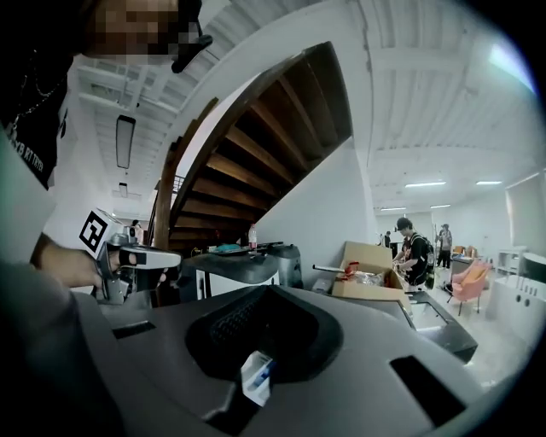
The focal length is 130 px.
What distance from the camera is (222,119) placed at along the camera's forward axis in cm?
79.6

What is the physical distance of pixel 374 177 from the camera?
2.696 metres

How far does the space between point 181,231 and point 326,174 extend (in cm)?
210.1

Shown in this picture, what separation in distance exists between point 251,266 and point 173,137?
1.802m

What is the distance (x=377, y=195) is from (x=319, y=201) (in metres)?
3.776

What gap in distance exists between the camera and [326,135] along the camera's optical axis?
134.8cm

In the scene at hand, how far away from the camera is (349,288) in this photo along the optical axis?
2.512 ft

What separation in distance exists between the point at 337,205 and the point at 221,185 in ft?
4.718

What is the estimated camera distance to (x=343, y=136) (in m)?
1.423

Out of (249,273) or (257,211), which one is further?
(257,211)

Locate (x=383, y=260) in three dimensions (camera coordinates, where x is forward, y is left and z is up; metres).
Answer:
(1.122, -1.243, -0.446)

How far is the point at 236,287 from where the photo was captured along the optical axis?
60.7cm

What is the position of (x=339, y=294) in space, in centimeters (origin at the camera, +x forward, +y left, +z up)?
(74.6, -47.0, -50.9)

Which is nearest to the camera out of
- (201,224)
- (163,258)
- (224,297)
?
(224,297)

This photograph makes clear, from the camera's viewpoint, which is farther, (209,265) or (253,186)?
(253,186)

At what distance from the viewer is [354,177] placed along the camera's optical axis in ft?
4.847

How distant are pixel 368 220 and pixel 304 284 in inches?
47.37

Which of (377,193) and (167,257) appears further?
(377,193)

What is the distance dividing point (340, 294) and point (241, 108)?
1431mm

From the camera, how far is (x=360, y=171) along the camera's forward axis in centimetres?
143.9

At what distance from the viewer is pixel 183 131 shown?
1132 millimetres

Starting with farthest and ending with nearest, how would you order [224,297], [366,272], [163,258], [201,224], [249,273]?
[201,224] > [366,272] > [249,273] > [163,258] > [224,297]

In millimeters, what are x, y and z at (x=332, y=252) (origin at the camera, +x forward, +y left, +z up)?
(1557, -795, -414)
